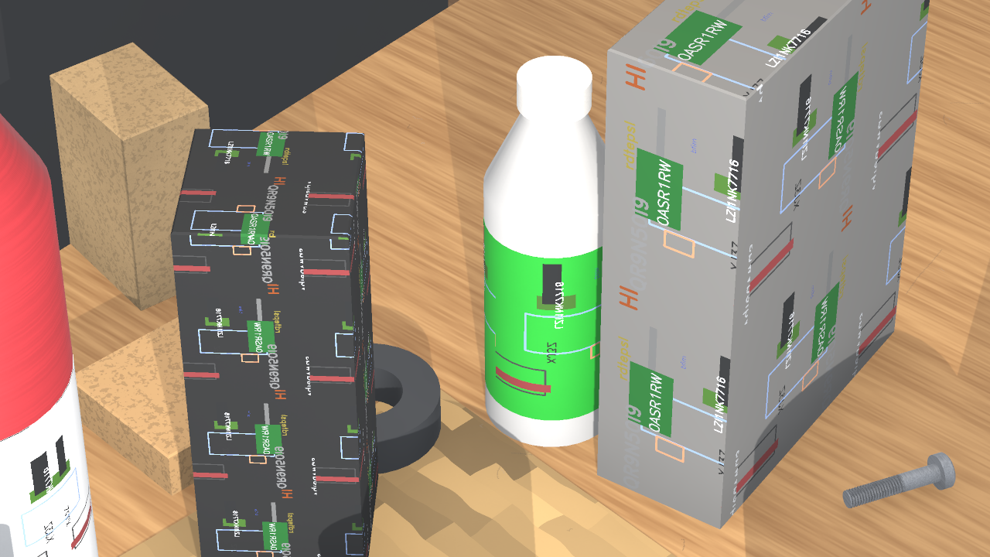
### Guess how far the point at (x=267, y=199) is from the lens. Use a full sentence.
Looking through the camera, the point at (x=267, y=199) is about 1052 mm away.

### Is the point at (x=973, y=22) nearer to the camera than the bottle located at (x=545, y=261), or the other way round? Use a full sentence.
Of the two, the bottle located at (x=545, y=261) and the point at (x=973, y=22), the one nearest the camera is the bottle located at (x=545, y=261).

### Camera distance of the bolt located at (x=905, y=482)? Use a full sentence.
The bolt located at (x=905, y=482) lies at roughly 1179 mm from the camera.

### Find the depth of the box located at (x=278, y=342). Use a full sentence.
Seen from the camera, the box located at (x=278, y=342) lies at a depth of 1066 mm.

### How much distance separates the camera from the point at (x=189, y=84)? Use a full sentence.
Relative to the camera, the point at (x=189, y=84) sits at a depth of 1740 mm.

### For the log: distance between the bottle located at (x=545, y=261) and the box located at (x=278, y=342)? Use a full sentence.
The distance of the bottle located at (x=545, y=261) from the box located at (x=278, y=342) is about 135 mm.

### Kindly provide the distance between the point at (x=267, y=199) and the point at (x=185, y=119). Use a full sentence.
Taking depth into account, the point at (x=267, y=199) and the point at (x=185, y=119) are 200 mm apart.

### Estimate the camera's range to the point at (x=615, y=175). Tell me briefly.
The scene depth at the point at (x=615, y=175) is 1097 mm.

